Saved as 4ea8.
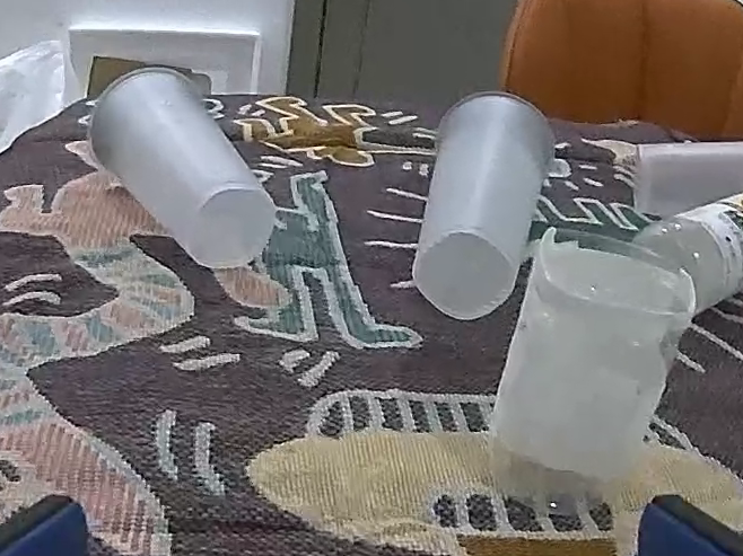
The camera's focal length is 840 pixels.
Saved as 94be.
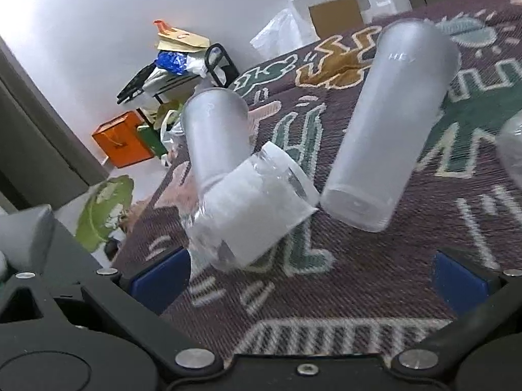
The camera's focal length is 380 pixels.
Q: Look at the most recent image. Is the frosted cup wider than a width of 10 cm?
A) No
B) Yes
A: A
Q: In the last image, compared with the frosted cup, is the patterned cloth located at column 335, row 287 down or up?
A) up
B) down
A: B
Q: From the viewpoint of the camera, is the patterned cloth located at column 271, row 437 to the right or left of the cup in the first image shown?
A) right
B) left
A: A
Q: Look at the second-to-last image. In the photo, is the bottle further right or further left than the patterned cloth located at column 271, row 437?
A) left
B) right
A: B
